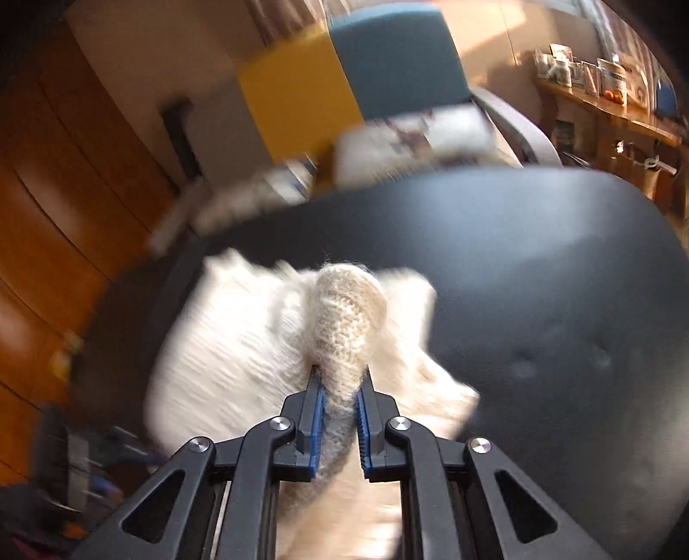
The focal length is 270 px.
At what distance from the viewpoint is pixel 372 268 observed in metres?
0.30

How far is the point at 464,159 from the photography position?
0.56 m

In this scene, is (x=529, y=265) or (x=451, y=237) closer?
(x=529, y=265)

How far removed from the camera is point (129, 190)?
107.3cm

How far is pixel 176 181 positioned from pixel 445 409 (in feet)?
6.06

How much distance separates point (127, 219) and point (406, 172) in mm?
1440

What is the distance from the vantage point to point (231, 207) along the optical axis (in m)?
0.82

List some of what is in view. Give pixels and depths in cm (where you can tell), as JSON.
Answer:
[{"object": "cream knit sweater", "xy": [276, 340]}, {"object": "black leather seat", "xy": [538, 267], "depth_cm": 21.7}]

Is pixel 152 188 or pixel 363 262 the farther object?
pixel 152 188

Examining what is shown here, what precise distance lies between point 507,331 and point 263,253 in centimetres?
35.0

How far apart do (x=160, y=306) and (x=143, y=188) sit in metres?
1.26

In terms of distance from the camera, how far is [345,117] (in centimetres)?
75.1

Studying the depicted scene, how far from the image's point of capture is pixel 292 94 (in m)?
0.72

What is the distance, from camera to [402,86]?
62.8 cm

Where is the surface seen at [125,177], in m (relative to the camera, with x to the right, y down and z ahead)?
(-1.223, -0.712, 1.029)

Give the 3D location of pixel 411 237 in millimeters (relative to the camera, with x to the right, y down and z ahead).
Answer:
(87, -77, 305)

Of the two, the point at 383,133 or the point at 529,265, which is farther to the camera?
the point at 383,133

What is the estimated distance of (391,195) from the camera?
36.9 cm
